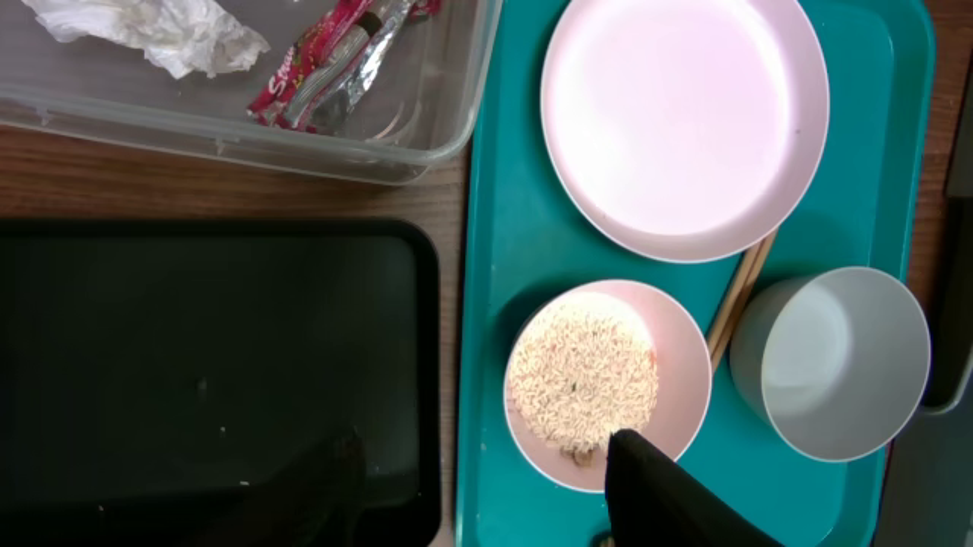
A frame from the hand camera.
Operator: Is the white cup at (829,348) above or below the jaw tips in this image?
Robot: The white cup at (829,348) appears above the jaw tips in the image.
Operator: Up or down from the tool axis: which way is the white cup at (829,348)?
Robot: Move the gripper down.
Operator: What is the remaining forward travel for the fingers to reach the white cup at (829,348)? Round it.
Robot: Approx. 22cm.
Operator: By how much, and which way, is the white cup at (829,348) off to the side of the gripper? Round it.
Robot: Estimate: 24cm right.
